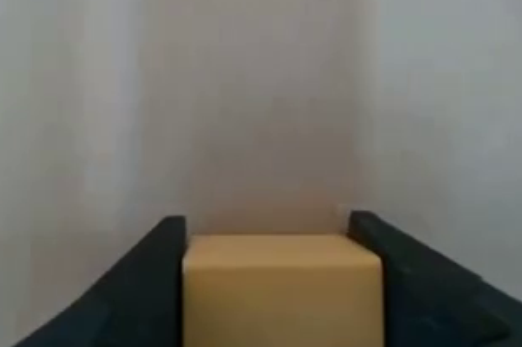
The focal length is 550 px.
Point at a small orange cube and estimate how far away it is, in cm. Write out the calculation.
Position in the image: (282, 325)
Endpoints: (184, 341), (384, 341)
Apparent size = 384 - 184 = 200 px
Actual size ~ 2.9 cm
Depth = focal length * actual size / apparent size = 550 * 2.9 / 200 = 8.0 cm
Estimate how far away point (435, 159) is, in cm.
10.9
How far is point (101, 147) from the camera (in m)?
0.115
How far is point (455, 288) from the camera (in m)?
0.075
